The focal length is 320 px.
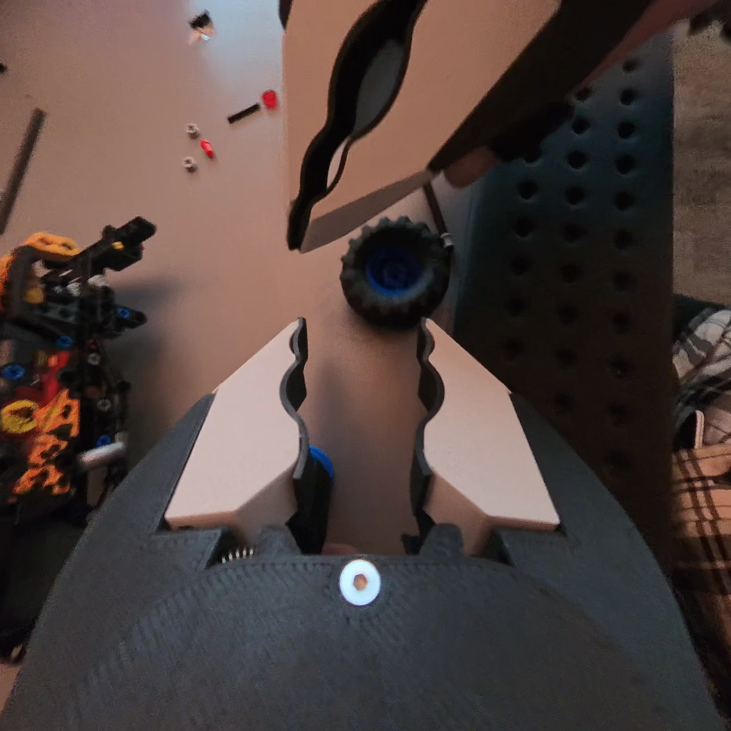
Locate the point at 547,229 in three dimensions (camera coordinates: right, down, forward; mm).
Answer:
(91, -69, 162)

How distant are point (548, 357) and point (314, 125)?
5.25 inches

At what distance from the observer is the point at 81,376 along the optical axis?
0.143m

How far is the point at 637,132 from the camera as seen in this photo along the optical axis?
168 mm

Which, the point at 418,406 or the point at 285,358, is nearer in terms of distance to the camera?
the point at 285,358

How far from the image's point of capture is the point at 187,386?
18.0 centimetres

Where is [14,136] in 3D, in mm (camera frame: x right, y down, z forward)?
(-244, -159, 219)

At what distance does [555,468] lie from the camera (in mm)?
72

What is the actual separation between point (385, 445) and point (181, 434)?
10.7cm

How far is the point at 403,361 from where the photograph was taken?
174 millimetres

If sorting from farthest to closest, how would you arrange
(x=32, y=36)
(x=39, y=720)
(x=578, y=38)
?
(x=32, y=36)
(x=578, y=38)
(x=39, y=720)

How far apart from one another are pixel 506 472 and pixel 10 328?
0.166 metres

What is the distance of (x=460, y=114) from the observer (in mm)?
82

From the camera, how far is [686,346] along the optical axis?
259 mm

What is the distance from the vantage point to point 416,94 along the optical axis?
0.083 m

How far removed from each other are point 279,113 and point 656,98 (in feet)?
0.710

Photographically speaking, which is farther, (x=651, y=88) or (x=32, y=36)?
(x=32, y=36)
